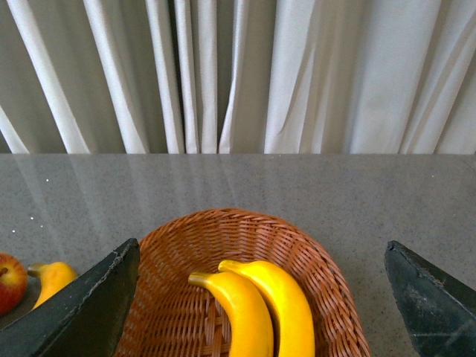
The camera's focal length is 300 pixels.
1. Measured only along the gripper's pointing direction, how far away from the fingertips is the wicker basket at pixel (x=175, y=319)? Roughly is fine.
124 millimeters from the fingertips.
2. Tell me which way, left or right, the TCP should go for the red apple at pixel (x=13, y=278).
From what I can see, left.
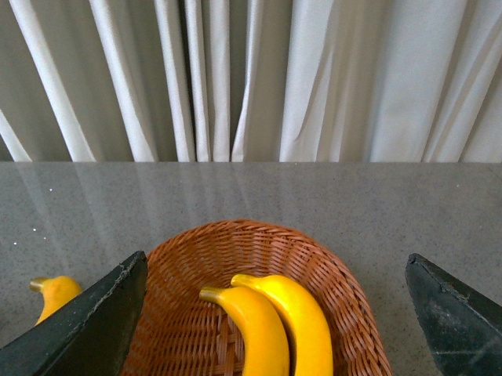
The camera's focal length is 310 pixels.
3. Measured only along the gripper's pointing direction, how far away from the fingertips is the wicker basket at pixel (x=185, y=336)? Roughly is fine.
124 millimeters from the fingertips.
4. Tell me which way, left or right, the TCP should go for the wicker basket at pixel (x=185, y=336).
From what I can see, left.
